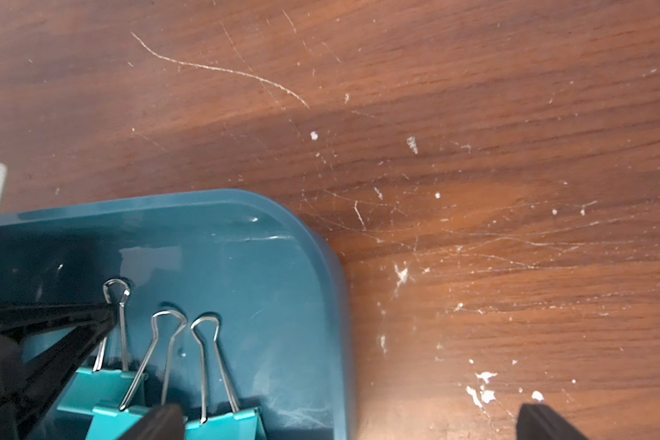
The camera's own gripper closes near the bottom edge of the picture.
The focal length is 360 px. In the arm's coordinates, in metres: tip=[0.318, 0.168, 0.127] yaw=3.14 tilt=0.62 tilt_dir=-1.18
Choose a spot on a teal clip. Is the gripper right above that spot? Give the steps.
Teal clip: at (106, 390)
Spot straight below the gripper: (389, 342)
Gap right in the picture ≈ -0.183 m
Gap up in the picture ≈ -0.038 m
Picture right, in the arm's axes = (cos(yaw), sin(yaw)) = (cos(3.14), sin(3.14)) = (-1.000, 0.002)
Picture up, in the arm's axes = (-sin(yaw), cos(yaw)) = (-0.002, -1.000)
Move = gap right · picture right + gap up · picture up = -0.183 · (-1.000, 0.002) + (-0.038) · (-0.002, -1.000) = (0.183, 0.038) m
Goal = tip + move = (0.318, 0.168) + (0.183, 0.038) = (0.501, 0.206) m
Distance to move = √(0.183² + 0.038²) = 0.187 m
Lined up (within 0.02 m)? 0.187 ≥ 0.02, so no
